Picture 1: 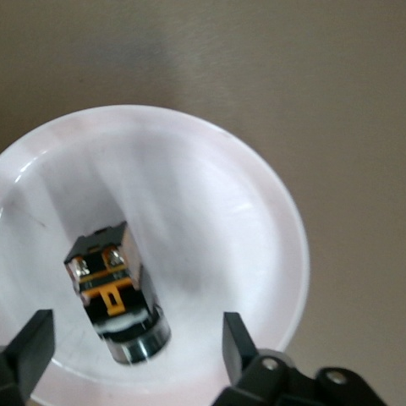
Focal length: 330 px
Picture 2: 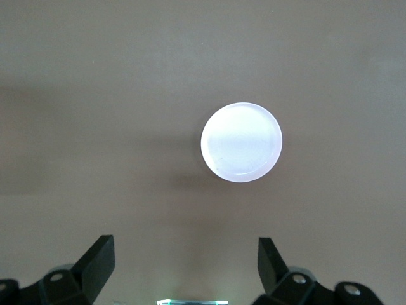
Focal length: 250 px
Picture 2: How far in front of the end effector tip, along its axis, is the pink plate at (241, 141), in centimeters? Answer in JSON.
{"result_cm": 41.3}
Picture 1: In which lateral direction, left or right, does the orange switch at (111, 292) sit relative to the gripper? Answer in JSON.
{"result": "left"}
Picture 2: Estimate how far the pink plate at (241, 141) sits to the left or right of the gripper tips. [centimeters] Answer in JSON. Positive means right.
{"right_cm": 10.0}
